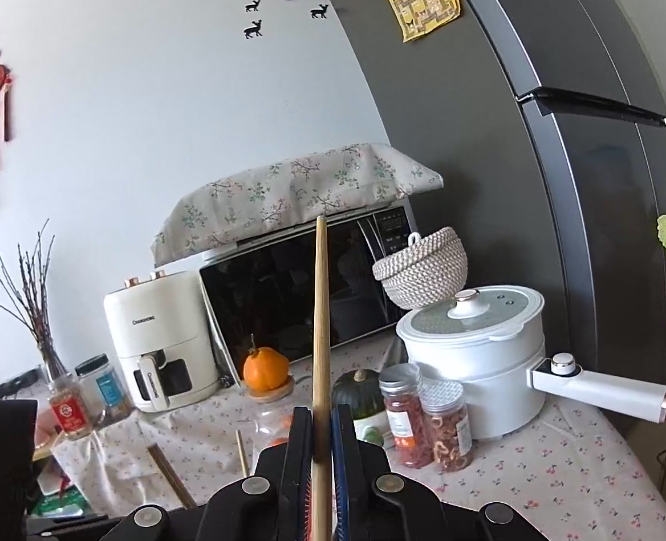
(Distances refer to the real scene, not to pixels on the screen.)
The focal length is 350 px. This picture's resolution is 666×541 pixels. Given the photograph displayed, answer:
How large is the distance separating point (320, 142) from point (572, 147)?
70.7cm

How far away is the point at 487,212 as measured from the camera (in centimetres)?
73.6

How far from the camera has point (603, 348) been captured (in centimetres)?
51.1

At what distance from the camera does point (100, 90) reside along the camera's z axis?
85.4 centimetres

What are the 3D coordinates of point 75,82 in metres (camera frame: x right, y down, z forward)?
(-0.846, -0.689, 0.828)

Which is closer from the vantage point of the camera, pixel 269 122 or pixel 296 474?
pixel 296 474

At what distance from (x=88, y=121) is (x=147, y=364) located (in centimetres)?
82.2

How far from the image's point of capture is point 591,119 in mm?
509

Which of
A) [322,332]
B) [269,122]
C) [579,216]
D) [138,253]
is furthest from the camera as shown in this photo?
[269,122]

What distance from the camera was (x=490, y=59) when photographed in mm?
547

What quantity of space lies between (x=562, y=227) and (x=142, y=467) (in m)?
0.986

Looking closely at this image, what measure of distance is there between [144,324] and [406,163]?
2.082 feet

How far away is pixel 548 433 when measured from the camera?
1.294 ft

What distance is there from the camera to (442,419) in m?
0.396

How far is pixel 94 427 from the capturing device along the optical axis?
2.027 ft

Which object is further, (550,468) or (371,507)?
(550,468)

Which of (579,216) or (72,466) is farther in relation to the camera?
(72,466)

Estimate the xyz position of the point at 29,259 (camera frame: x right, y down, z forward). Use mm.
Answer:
(-905, -82, 769)

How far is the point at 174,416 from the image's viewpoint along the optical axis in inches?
25.98

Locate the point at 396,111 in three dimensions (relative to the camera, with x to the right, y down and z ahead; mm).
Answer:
(184, -470, 944)

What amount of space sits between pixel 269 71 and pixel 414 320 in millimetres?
904

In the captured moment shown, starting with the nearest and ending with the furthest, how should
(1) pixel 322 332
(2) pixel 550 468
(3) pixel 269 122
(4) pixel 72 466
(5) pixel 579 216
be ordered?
(1) pixel 322 332
(2) pixel 550 468
(5) pixel 579 216
(4) pixel 72 466
(3) pixel 269 122

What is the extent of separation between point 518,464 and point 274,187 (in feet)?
2.007
